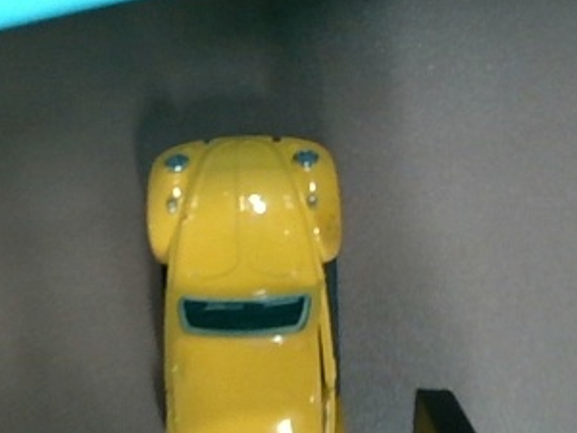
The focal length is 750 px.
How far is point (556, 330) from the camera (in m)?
0.202
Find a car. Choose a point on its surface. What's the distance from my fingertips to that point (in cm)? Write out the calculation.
Where the fingertips would meet: pixel (195, 430), depth ≈ 16.4 cm
Car: pixel (247, 324), depth ≈ 17.2 cm
Forward = object depth − fingertip depth = 17.2 − 16.4 = 0.8 cm
Right of the fingertips ≈ 1.1 cm
Down from the fingertips ≈ -2.2 cm
Straight-line distance = √(forward² + right² + down²) = √(0.8² + 1.1² + (-2.2)²) = 2.6 cm
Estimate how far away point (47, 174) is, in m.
0.201
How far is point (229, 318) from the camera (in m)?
0.173
